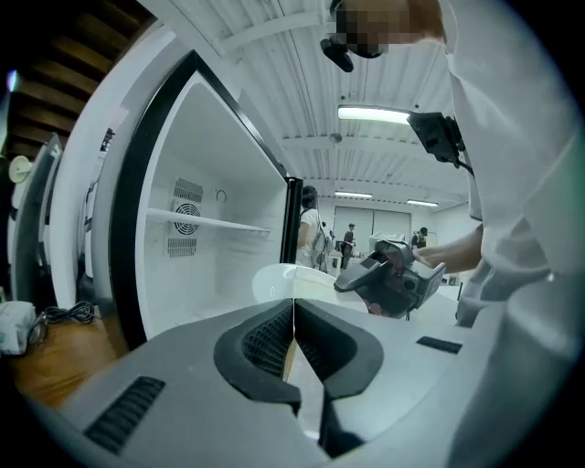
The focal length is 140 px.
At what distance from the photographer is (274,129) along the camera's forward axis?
2272mm

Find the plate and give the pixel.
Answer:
(279, 278)

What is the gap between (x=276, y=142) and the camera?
2.509 meters

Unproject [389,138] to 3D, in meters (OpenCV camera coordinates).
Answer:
(1.979, -1.988, 2.175)

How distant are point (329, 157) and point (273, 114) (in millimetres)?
1871

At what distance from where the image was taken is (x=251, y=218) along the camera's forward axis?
0.467m

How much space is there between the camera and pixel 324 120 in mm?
2108

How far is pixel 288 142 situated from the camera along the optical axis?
2.761m

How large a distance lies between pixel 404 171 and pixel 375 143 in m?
1.668

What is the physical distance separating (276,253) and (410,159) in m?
4.137

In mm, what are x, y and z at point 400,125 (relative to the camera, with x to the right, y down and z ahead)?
(1957, -1998, 1754)

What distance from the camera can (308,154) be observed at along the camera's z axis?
3.365 m

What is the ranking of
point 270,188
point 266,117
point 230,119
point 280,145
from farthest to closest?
point 280,145
point 266,117
point 270,188
point 230,119

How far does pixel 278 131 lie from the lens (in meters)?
2.432

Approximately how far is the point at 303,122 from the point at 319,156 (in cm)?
126.2

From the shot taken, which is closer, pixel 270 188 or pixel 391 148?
pixel 270 188

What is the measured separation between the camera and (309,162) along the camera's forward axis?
372.0 centimetres

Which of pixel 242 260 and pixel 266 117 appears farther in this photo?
pixel 266 117
